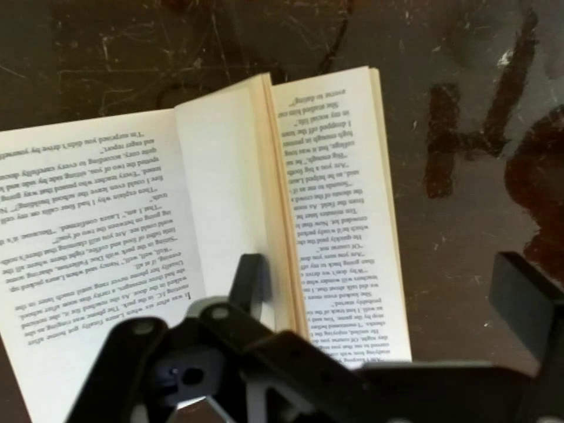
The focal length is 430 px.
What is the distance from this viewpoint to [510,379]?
0.090 m

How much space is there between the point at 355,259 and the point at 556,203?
0.177 metres

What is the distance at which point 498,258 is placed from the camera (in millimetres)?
154

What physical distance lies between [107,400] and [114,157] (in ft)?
0.523

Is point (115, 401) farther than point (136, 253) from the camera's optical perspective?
No

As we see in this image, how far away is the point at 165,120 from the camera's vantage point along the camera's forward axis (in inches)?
9.07

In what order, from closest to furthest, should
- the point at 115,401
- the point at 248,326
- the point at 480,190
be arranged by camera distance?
the point at 115,401
the point at 248,326
the point at 480,190

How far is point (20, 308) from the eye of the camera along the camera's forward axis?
217 millimetres

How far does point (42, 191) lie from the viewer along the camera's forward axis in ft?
0.692

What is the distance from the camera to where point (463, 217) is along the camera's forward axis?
11.13 inches

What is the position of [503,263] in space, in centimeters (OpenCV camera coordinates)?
(7.8, 1.8, 14.8)

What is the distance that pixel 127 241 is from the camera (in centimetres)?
23.1

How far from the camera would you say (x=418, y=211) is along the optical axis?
0.278 metres

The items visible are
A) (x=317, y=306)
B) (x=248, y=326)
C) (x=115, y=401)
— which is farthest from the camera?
(x=317, y=306)

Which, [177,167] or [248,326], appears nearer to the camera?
[248,326]

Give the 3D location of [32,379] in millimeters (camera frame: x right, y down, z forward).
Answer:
(-128, 86, 226)

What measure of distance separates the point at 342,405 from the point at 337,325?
0.473ft

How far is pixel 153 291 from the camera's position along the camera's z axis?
241mm

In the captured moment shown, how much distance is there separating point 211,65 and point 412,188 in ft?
0.472

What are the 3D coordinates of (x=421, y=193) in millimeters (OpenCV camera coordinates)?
(90, -12, 276)

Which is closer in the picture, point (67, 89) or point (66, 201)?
point (66, 201)

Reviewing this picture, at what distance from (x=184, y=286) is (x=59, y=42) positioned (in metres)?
0.148

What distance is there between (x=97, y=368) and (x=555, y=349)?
3.89 inches
